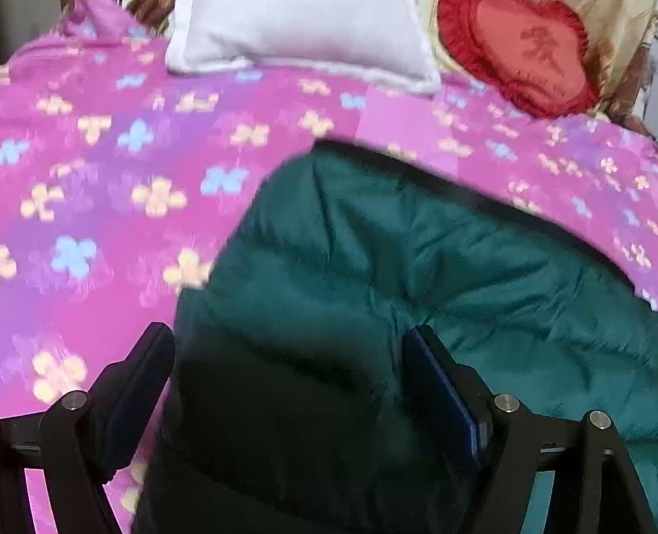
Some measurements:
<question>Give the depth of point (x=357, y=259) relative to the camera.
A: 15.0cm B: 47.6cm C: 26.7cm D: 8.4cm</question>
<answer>A</answer>
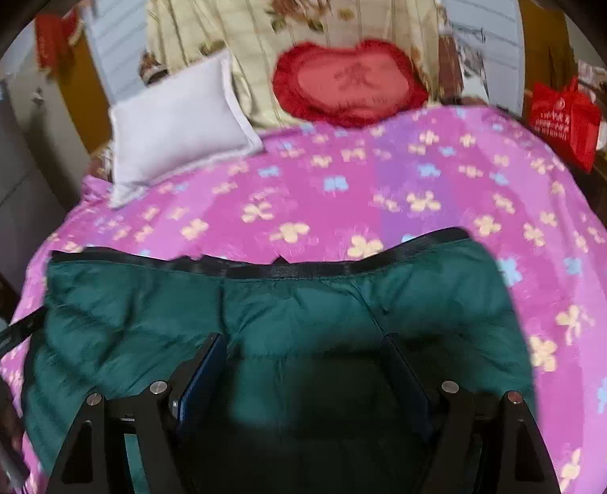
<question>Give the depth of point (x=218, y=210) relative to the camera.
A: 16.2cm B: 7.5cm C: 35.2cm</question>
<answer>C</answer>
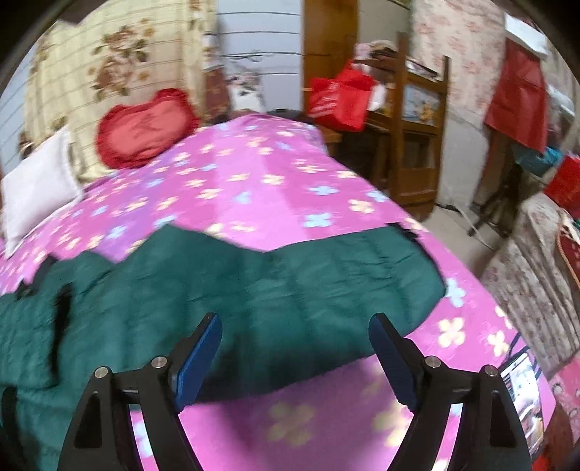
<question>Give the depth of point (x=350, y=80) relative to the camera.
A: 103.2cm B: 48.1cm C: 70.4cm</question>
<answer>C</answer>
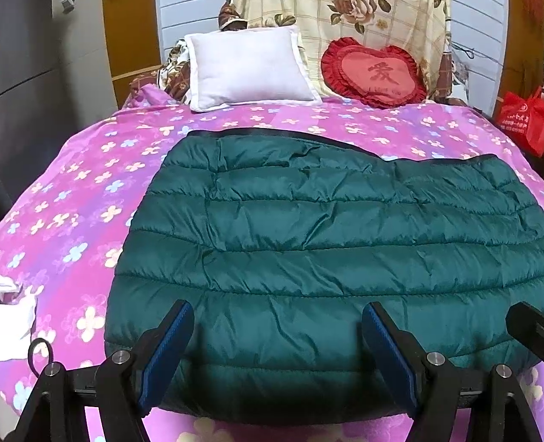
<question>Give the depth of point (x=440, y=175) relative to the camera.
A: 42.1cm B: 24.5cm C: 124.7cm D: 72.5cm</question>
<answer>B</answer>
